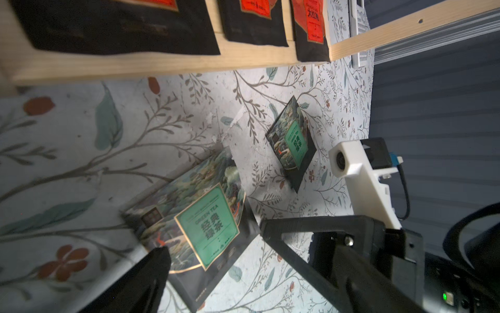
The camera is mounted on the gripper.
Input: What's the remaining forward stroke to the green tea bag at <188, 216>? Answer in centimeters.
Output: 2.7 cm.
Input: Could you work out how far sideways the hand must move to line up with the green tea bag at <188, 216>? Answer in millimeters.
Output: 42 mm to the left.
